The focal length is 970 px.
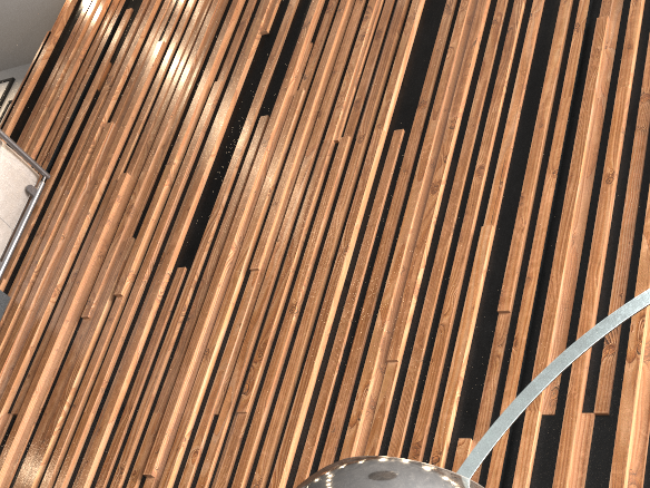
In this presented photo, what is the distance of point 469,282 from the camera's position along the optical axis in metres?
3.46

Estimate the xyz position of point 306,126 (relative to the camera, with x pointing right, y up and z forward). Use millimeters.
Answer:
(-79, 511, 4435)

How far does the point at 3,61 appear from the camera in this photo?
748 cm

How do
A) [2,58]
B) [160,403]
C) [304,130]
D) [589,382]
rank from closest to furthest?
[589,382] < [160,403] < [304,130] < [2,58]

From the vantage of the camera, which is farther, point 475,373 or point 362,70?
point 362,70

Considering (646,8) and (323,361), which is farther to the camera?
(646,8)

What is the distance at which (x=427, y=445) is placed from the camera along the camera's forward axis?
10.3ft

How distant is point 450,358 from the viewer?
10.8 feet

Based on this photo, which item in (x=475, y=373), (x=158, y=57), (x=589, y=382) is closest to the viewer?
(x=589, y=382)

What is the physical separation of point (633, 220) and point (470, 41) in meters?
1.28

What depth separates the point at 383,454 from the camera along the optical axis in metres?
3.20

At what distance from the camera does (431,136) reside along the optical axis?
3.97 m

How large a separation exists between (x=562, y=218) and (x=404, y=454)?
0.98 metres

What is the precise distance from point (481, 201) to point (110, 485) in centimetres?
180

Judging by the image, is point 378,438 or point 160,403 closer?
point 378,438

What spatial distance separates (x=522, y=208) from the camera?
11.5 feet

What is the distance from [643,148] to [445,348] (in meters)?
0.97

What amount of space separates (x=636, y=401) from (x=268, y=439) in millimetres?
1303

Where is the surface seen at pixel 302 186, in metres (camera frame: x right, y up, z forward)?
(-0.10, 0.24, 4.21)

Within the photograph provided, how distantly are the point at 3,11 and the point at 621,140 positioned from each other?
4951 mm

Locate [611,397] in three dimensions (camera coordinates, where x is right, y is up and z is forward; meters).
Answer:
(0.87, -0.46, 2.91)

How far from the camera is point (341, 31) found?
4.75 metres

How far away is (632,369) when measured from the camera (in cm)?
289
